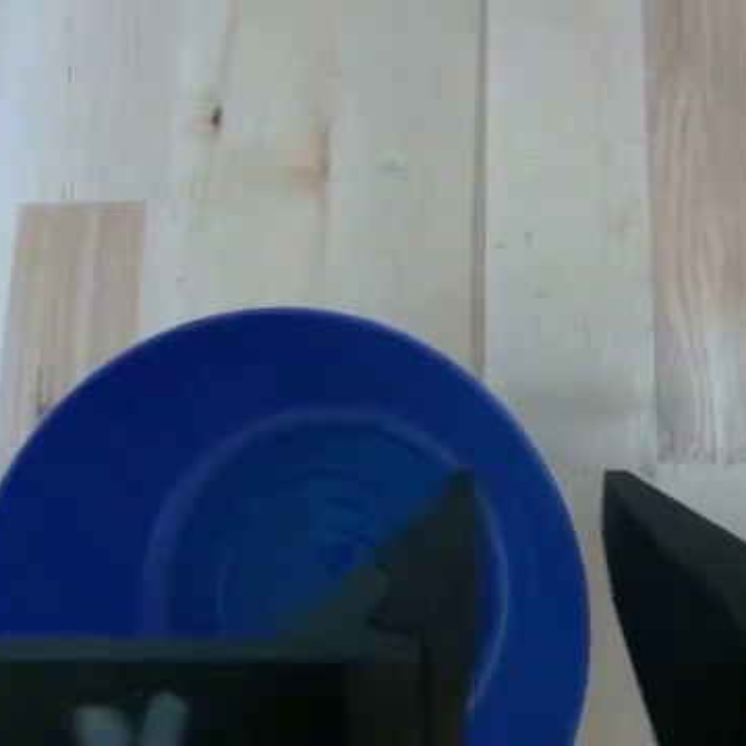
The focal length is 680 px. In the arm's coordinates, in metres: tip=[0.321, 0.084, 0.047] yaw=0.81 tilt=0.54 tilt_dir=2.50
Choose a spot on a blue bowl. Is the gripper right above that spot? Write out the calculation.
Blue bowl: at (222, 469)
Going straight down, the gripper lands at: (536, 494)
Offset right in the image ≈ -0.069 m
Offset up in the image ≈ 0.005 m
Image right, in the arm's axes = (cos(yaw), sin(yaw)) = (cos(0.81), sin(0.81)) = (0.689, 0.724)
Image up, in the arm's axes = (-sin(yaw), cos(yaw)) = (-0.724, 0.689)
Move = offset right · image right + offset up · image up = -0.069 · (0.689, 0.724) + 0.005 · (-0.724, 0.689) = (-0.051, -0.047) m
Target = tip + move = (0.321, 0.084) + (-0.051, -0.047) = (0.270, 0.037) m
Length of the move = √((-0.051)² + (-0.047)²) = 0.069 m
Lined up (within 0.02 m)? 0.069 ≥ 0.02, so no
